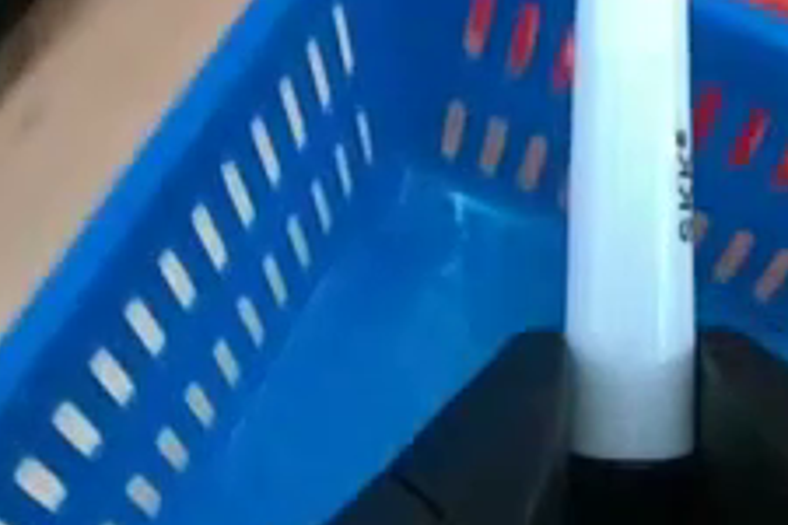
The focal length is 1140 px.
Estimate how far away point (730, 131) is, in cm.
16.2
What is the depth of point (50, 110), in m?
0.193
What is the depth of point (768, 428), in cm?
8.2
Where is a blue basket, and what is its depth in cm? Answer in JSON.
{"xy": [309, 264], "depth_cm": 17.6}
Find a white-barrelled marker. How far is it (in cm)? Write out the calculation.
Position in the image: (632, 201)
Edges: (569, 178), (691, 178)
Apparent span = 691 - 569 = 122 px
Physical span ≈ 1.1 cm
Distance from the camera = focal length · physical span / apparent span = 1140 · 1.1 / 122 = 10.3 cm
